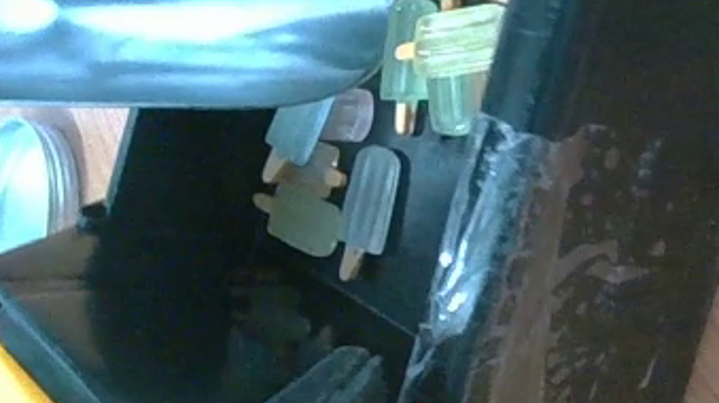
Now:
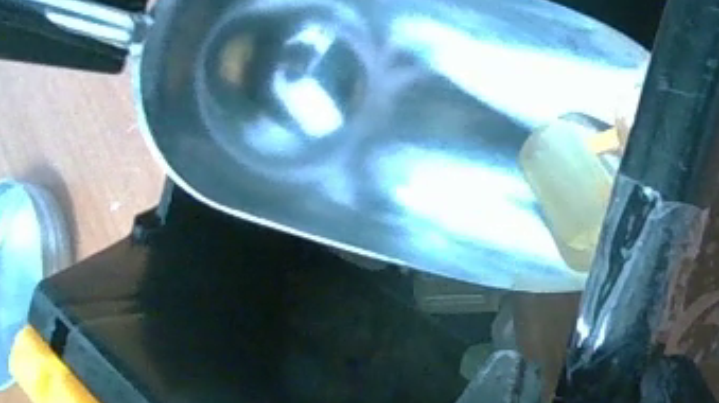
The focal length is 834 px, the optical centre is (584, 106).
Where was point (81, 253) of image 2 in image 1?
[90, 197]
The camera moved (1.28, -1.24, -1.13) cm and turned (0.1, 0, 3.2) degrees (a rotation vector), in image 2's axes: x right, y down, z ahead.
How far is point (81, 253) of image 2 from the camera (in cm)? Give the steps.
In image 1: (90, 197)
Lens distortion: small
Corrected for the turn = (90, 197) rotated by (-0.1, 0, -3.2) degrees = (96, 226)
Shift in y = 226 - 253 = -27 px
Pixels from centre = 226 - 106 = 120 px
Depth = (focal length * move down - pixels from centre * move ahead) / shift = (834 * (-1.24) - 120 * (-1.13)) / (-27) = (-1034.16 - (-135.6)) / (-27) = -898.56 / (-27) = 33.3 cm
